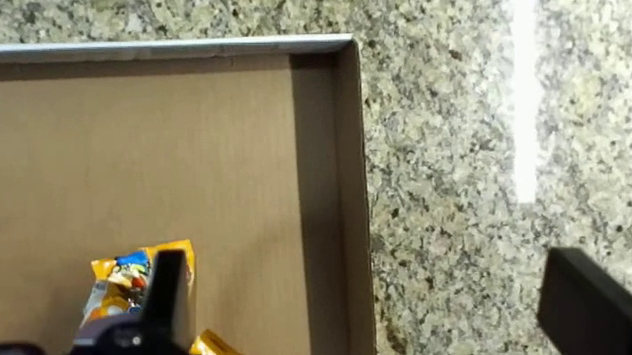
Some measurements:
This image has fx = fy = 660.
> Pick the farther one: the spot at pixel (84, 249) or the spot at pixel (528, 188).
The spot at pixel (528, 188).
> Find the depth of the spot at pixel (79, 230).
45.6 centimetres.
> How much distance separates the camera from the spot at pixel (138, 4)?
46.7 centimetres.
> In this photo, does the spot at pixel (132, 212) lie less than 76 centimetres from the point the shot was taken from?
Yep.
